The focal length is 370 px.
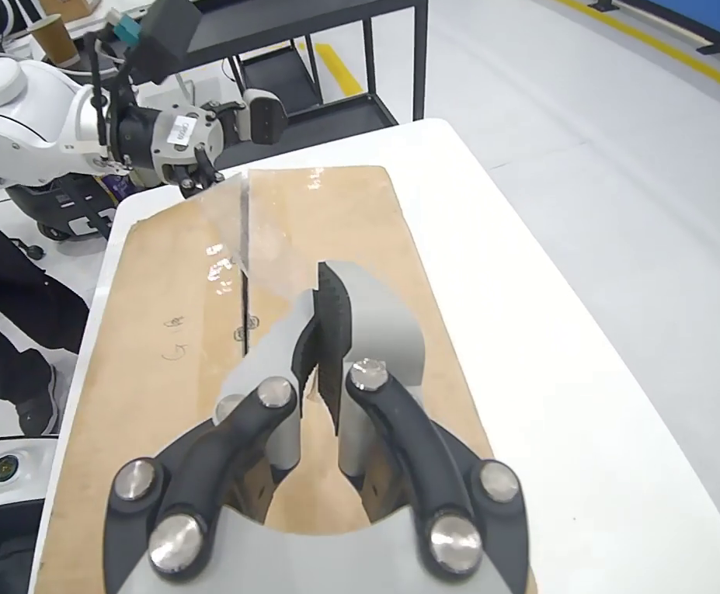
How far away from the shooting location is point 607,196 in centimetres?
134.3

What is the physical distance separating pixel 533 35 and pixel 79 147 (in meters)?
2.551

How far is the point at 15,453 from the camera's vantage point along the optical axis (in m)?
0.611

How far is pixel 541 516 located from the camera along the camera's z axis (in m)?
0.319

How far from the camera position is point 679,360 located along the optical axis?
1005mm

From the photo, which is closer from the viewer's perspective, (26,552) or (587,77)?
(26,552)

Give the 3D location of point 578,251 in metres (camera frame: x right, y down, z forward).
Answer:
(0.677, -0.129, 1.216)

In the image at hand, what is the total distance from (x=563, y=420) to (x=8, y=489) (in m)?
0.817

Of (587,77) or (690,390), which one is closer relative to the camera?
(690,390)

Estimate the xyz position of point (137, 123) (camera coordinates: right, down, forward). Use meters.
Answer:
(-0.207, -0.155, 0.320)

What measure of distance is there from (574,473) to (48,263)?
167.8 cm

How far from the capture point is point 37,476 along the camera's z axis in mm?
590

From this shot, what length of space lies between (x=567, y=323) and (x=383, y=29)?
236.3cm

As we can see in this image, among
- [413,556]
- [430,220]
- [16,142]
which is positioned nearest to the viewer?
[413,556]

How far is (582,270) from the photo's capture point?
1176 mm

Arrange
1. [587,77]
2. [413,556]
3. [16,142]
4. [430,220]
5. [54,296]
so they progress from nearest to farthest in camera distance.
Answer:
[413,556]
[16,142]
[430,220]
[54,296]
[587,77]

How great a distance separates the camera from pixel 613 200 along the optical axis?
132.7 cm

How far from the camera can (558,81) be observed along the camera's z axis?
177.9 centimetres

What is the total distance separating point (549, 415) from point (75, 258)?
156.4 cm

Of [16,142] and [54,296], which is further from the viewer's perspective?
[54,296]

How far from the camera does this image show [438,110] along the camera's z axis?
1715 mm

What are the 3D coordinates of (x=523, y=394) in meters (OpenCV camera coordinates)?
(0.153, 0.097, 0.375)

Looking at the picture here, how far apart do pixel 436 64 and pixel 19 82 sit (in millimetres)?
2096
